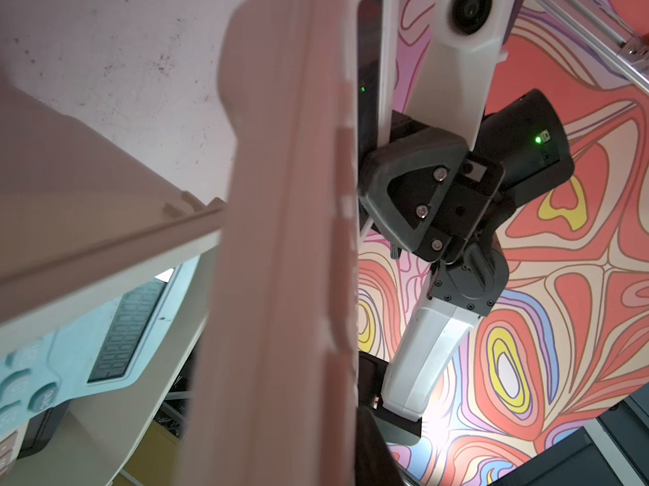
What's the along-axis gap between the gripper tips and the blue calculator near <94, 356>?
5.6 cm
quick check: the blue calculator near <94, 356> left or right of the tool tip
Left
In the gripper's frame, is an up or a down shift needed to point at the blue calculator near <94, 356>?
Down
